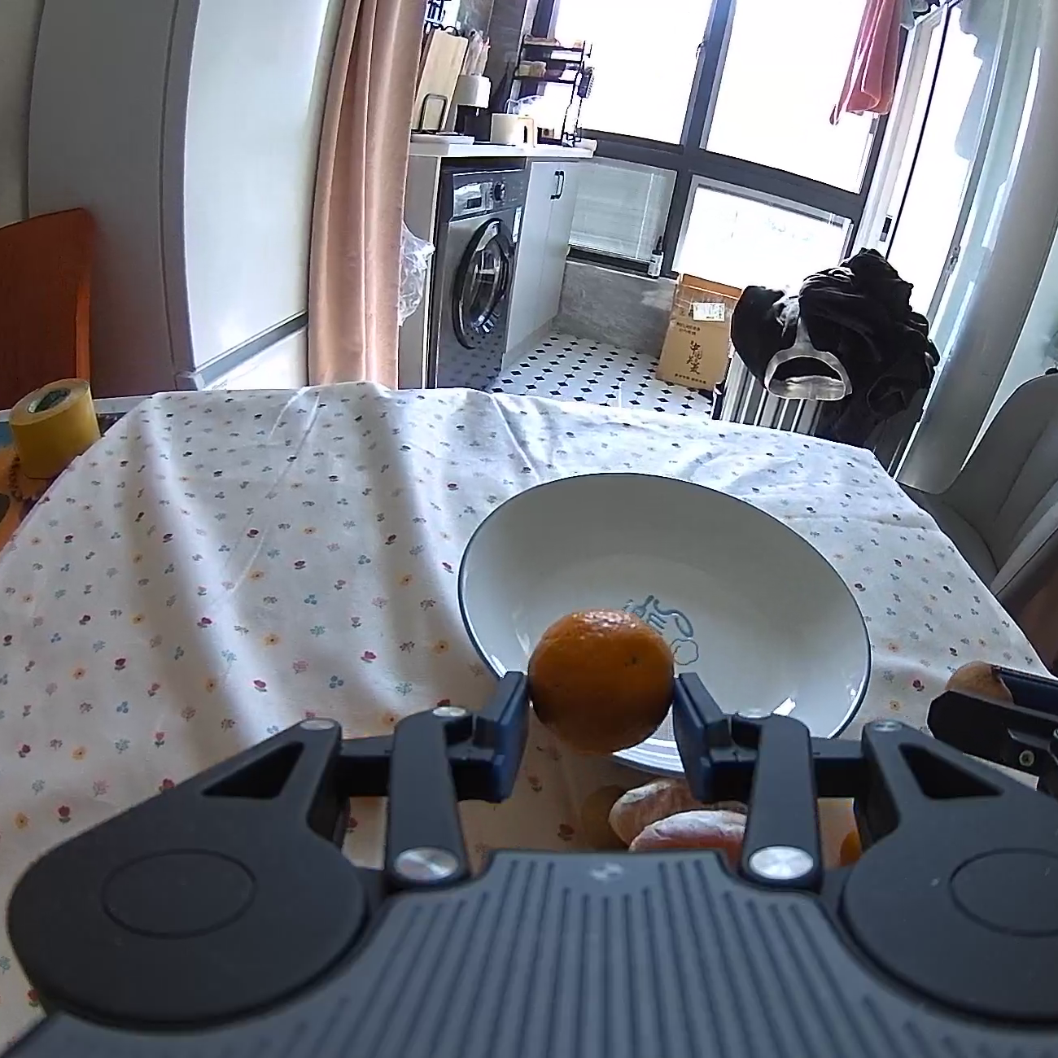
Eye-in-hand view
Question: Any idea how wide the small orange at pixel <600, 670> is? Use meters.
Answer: About 0.033 meters.

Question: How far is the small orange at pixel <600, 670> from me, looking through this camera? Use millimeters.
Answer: About 136 millimeters.

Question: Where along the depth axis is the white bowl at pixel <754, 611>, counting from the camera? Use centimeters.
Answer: About 33.7 centimeters.

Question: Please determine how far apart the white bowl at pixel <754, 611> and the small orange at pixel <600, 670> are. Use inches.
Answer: About 8.6 inches.

